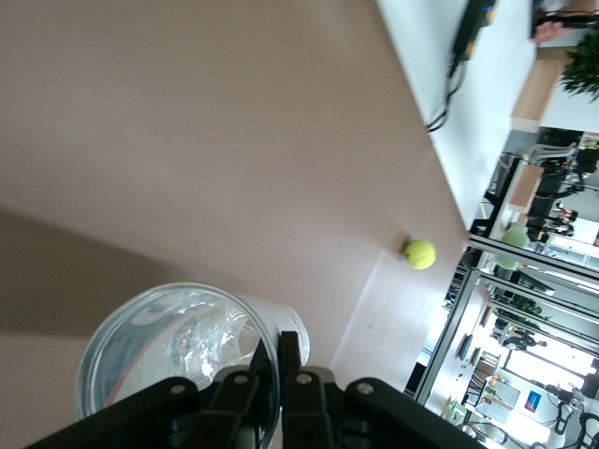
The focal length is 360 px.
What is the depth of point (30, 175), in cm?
22.4
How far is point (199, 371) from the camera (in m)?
0.213
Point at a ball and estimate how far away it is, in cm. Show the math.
Pixel: (421, 253)
Edge pixels: (404, 254), (435, 254)
Size in the image = 435 - 404 = 31 px
True size ≈ 6.6 cm
Distance from the camera = focal length · true size / size in the image = 360 · 6.6 / 31 = 76.6 cm
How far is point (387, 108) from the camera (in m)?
0.553
